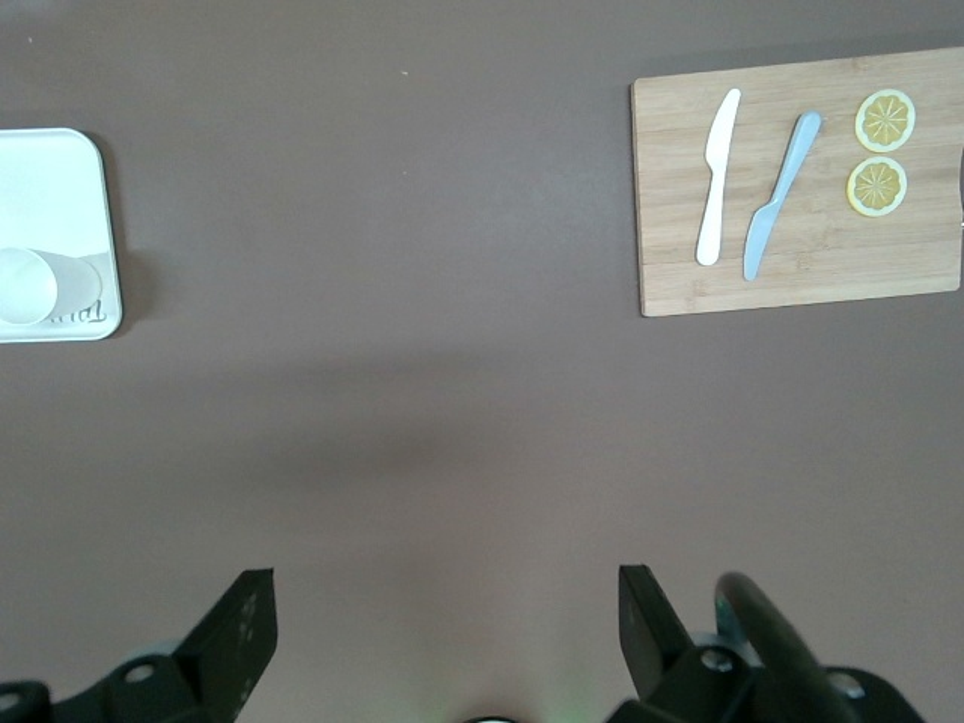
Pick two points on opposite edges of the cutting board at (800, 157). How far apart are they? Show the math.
Actual size ≈ 24.0 cm
Opposite edges: (792, 65), (813, 302)
Size in the image = √((813 - 792)² + (302 - 65)²) = 238 px
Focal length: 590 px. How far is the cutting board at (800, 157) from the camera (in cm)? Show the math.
Depth = focal length × actual size / size in the image = 590 × 24.0 / 238 = 59.5 cm
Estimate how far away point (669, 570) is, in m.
0.675
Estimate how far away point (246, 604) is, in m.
0.131
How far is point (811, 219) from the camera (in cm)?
60.0
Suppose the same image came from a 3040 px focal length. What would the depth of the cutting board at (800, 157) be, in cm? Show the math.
Depth = focal length × actual size / size in the image = 3040 × 24.0 / 238 = 306.6 cm
